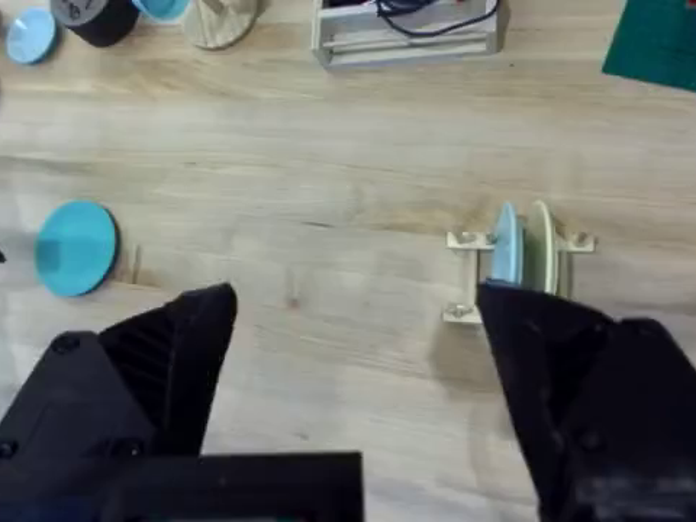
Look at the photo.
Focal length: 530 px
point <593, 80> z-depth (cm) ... 49.2
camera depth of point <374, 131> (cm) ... 54.9
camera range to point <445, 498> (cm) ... 47.4
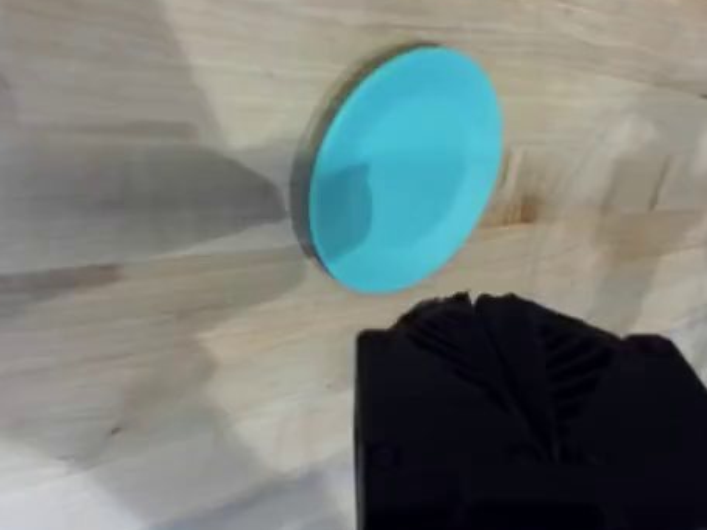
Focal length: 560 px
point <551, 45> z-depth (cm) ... 29.1
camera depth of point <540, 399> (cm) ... 14.8
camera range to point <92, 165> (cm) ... 17.7
